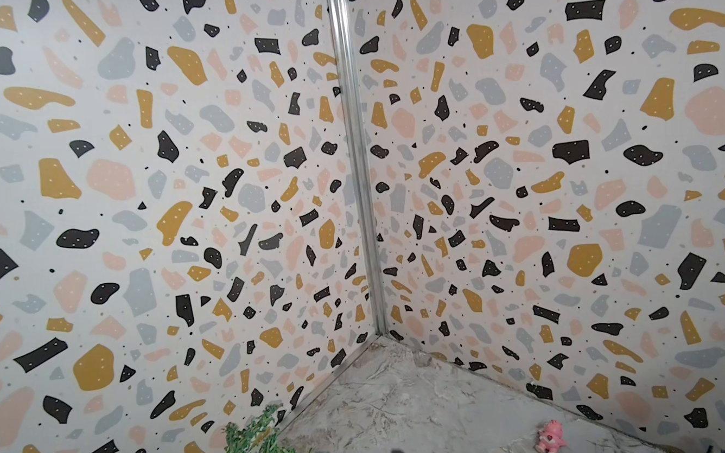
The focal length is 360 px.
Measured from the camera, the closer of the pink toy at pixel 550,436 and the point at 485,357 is the pink toy at pixel 550,436.
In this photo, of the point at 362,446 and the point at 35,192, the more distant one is the point at 362,446.
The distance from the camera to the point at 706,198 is 0.548 m.
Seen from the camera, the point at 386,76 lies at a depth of 0.814 m.
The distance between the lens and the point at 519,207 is 0.723 m.
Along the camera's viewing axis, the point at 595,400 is 0.737 m out.
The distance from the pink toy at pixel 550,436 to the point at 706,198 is 0.454 m.
